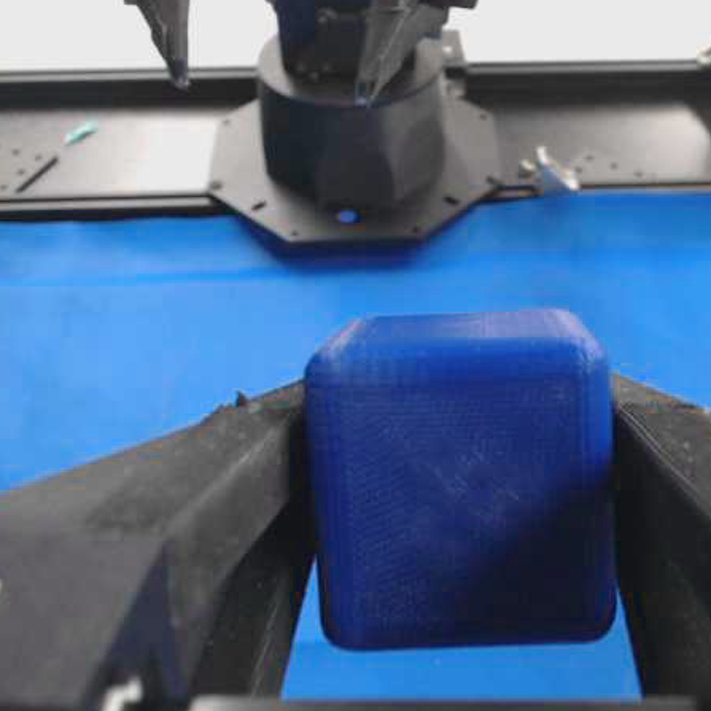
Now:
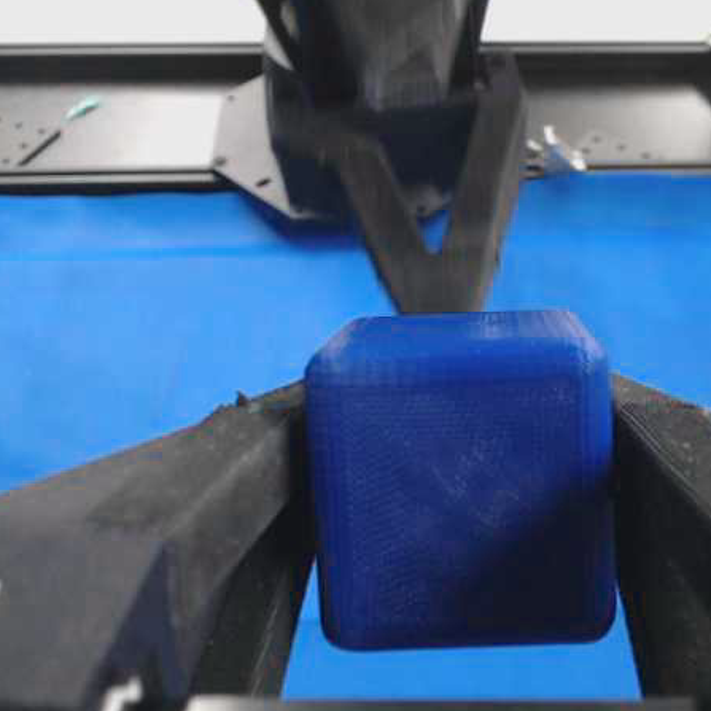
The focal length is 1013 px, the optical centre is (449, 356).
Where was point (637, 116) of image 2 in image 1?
[629, 135]
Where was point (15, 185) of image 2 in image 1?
[14, 211]
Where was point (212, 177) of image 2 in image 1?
[208, 201]
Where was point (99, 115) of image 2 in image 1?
[96, 140]
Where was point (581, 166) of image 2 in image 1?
[574, 185]
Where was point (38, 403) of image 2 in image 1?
[37, 427]
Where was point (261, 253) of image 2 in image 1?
[258, 278]
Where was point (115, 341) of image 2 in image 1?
[112, 364]
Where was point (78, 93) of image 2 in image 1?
[76, 118]
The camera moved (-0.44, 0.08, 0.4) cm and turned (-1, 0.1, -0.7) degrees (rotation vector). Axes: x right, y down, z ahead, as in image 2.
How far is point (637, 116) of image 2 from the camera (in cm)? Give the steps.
Match in image 1: (629, 135)
Lens distortion: small
With the camera's turn undone = (629, 135) rotated by (1, -0.1, 0.7) degrees = (631, 119)
Disparity in x = 631 - 637 = -6 px, too small to triangulate
Depth by eye: about 77.6 cm
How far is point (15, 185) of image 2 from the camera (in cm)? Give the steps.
Match in image 1: (14, 211)
Lens distortion: small
With the camera's turn undone = (14, 211) rotated by (1, -0.1, 0.7) degrees = (13, 187)
Disparity in x = 13 - 15 = -2 px, too small to triangulate
Depth by eye: about 66.5 cm
